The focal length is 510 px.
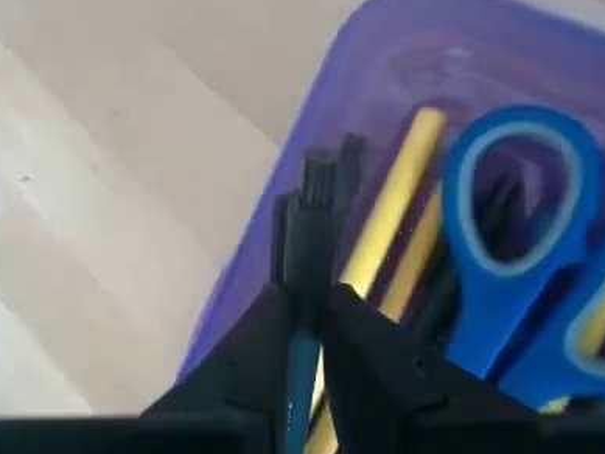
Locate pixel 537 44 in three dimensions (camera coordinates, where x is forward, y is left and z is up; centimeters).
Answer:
(15.7, -7.0, 5.5)

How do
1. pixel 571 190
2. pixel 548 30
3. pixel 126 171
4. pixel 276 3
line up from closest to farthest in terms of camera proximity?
1. pixel 571 190
2. pixel 548 30
3. pixel 276 3
4. pixel 126 171

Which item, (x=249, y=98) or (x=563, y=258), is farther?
(x=249, y=98)

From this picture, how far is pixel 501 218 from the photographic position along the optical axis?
0.151 metres

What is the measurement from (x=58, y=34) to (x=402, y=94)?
5.80 inches

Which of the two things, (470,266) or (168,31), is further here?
(168,31)

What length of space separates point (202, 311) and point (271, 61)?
9.8cm

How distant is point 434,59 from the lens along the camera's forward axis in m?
0.165

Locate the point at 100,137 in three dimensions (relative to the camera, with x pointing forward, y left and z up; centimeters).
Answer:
(20.6, 8.4, 3.7)

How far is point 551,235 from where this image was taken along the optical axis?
13.7 cm

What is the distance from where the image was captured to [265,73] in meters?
0.183

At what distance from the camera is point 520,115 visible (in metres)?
0.138

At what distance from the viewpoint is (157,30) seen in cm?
19.4

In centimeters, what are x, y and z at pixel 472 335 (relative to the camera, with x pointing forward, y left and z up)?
(14.8, -4.8, -3.1)

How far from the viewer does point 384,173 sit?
0.555 feet

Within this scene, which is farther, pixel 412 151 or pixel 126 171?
pixel 126 171

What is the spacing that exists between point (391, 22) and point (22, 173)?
169 mm

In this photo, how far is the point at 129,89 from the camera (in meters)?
0.200

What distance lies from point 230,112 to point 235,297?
69 millimetres

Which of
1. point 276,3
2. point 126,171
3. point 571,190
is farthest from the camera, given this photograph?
point 126,171

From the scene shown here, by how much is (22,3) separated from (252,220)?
0.472 ft

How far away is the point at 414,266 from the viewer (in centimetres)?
16.1

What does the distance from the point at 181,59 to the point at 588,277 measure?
15.4 centimetres
